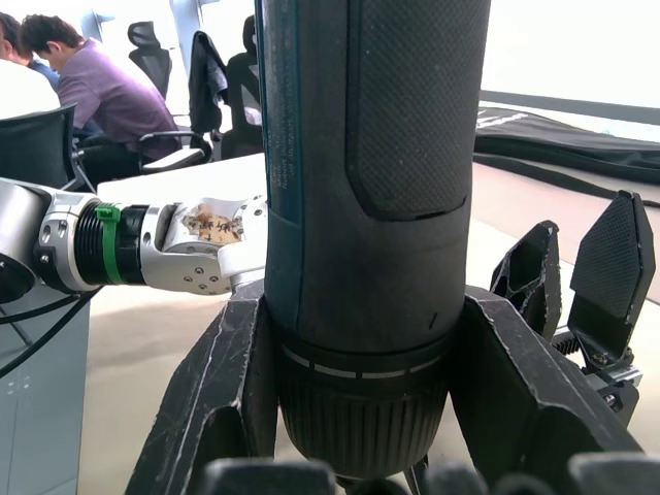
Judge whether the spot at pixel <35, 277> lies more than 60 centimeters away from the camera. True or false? false
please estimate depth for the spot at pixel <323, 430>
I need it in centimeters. ~7.8 centimeters
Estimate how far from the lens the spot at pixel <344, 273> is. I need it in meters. ~0.064 meters
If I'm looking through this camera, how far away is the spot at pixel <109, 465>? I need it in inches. ~8.1 inches
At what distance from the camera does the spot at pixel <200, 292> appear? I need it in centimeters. ~27.2 centimeters
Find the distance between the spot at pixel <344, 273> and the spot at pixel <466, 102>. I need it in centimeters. ~3.2 centimeters
